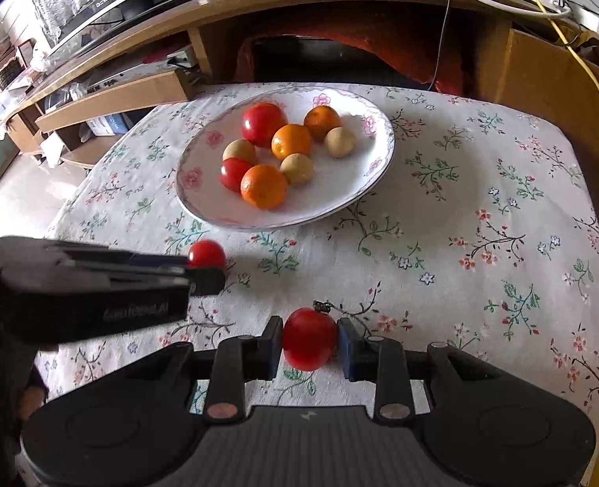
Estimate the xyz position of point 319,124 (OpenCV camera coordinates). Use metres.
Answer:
(0.017, -0.104, 0.243)

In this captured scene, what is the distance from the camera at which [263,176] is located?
0.669 ft

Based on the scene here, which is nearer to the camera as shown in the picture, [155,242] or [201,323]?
[201,323]

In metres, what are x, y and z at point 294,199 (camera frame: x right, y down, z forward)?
(-0.004, -0.034, 0.225)

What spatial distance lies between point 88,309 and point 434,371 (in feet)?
0.381

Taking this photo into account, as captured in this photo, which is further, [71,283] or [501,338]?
[501,338]

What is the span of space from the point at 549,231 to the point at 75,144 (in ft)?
3.787

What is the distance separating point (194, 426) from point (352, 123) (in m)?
0.262

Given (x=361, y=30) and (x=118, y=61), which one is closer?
(x=361, y=30)

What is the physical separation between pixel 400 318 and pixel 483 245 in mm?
83

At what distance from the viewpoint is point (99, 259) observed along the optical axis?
0.152 meters

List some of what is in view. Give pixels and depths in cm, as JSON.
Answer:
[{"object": "white floral plate", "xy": [369, 175], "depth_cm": 20.4}, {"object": "loose red tomato", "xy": [206, 253], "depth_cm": 19.6}, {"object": "wooden TV bench", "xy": [121, 97], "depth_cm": 40.7}]

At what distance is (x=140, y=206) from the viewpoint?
10.53 inches

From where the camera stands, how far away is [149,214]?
0.853 feet

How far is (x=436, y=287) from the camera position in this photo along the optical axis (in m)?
0.172

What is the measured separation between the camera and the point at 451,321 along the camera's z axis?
15.8 cm

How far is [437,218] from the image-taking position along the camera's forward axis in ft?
0.652

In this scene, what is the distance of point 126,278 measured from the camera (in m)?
0.106
